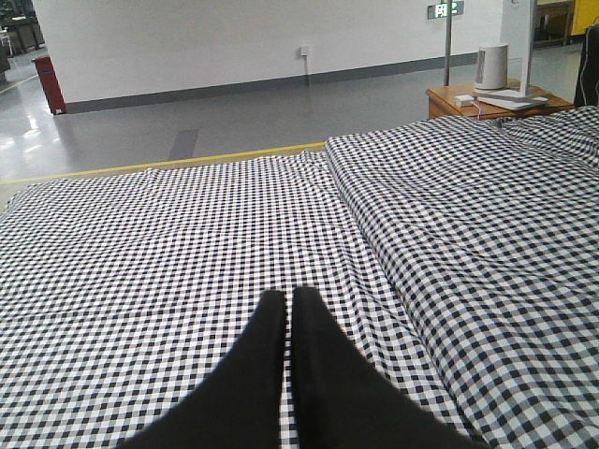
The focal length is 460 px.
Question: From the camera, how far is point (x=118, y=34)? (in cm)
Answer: Around 433.2 cm

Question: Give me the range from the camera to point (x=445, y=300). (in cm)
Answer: Around 68.1 cm

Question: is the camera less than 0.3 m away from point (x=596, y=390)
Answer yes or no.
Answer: No

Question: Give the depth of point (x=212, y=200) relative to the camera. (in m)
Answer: Around 1.263 m

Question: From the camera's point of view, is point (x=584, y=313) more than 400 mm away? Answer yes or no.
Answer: Yes

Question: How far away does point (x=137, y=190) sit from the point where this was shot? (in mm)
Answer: Around 1396 mm

